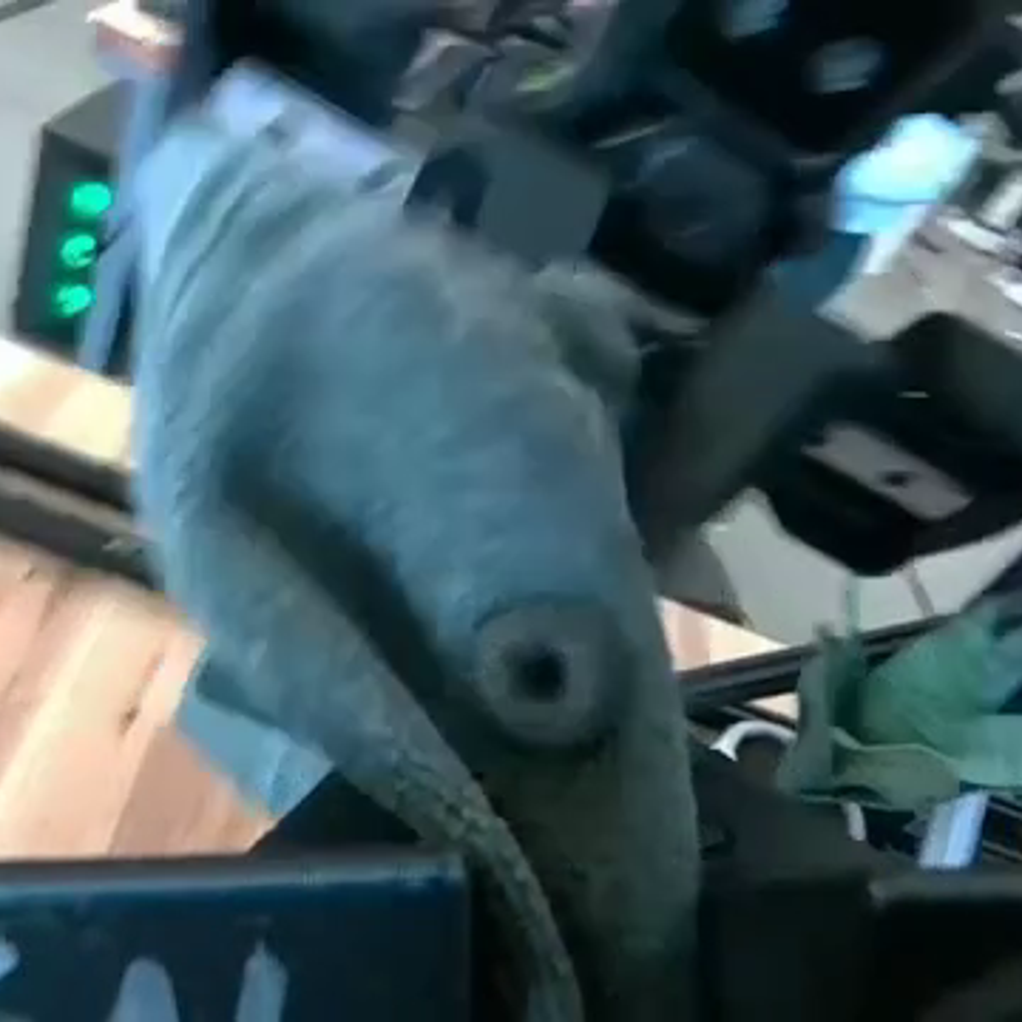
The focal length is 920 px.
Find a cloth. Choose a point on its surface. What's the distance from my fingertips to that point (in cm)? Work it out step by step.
Where the fingertips would meet: pixel (529, 680), depth ≈ 11.0 cm
Cloth: pixel (907, 736), depth ≈ 48.0 cm
Forward = object depth − fingertip depth = 48.0 − 11.0 = 37.0 cm
Right of the fingertips ≈ 23.3 cm
Down from the fingertips ≈ 9.5 cm
Total distance = √(forward² + right² + down²) = √(37.0² + 23.3² + 9.5²) = 44.7 cm
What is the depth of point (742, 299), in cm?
16.3
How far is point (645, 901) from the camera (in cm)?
6.3
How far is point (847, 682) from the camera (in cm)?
51.0
